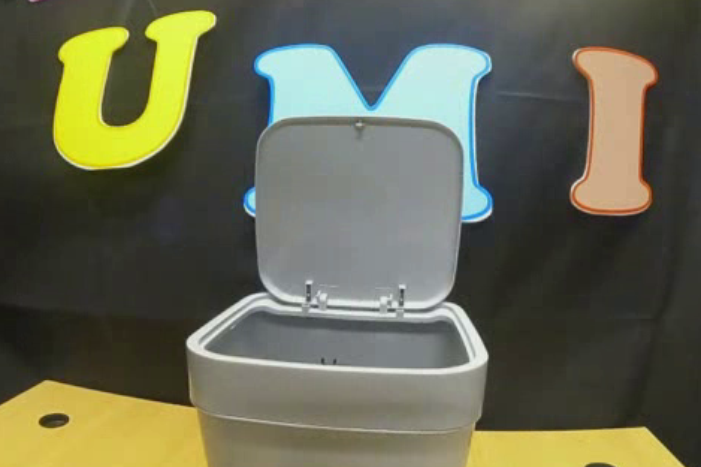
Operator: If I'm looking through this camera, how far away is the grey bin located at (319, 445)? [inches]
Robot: Around 10.9 in.
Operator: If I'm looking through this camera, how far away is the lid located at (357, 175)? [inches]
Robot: Around 16.4 in.
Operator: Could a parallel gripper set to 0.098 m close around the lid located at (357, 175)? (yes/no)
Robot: No.
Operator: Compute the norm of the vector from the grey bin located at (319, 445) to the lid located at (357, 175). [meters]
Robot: Around 0.267 m.
